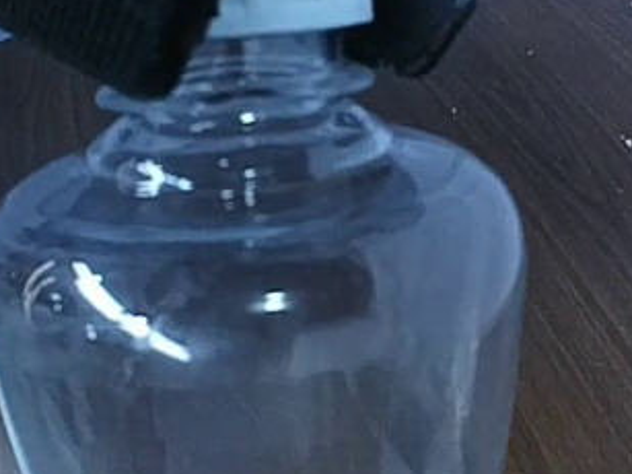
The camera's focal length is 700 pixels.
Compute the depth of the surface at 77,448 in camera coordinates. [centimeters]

6.9

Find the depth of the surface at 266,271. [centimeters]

6.6

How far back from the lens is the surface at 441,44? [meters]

0.076

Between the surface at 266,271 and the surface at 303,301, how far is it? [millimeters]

5

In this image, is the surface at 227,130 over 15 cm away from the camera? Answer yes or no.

No

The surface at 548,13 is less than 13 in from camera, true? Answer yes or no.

No

